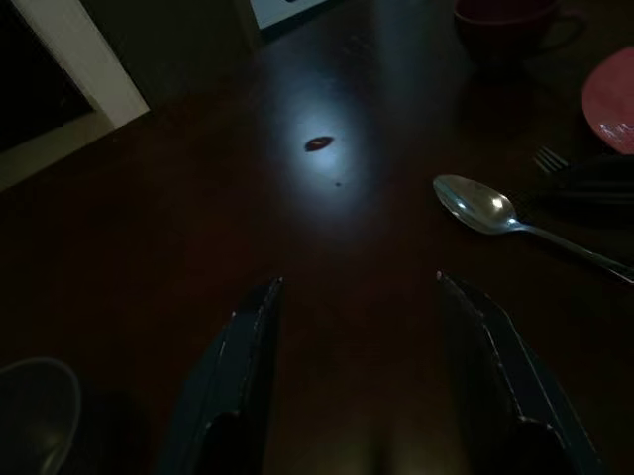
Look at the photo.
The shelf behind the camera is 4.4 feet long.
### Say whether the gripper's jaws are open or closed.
The gripper's jaws are open, with a wide gap between them.

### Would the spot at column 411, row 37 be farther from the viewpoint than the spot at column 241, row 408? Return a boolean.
True

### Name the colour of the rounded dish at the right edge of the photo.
Pinkish red

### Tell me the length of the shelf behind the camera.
The shelf behind the camera is 4.4 feet long.

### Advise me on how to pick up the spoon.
Grip the spoon across its narrow handle and lift it gently so it doesn't slip or scrape the table.

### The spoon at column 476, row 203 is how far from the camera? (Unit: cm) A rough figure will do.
30 cm

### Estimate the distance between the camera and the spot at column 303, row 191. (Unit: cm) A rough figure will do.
37 cm

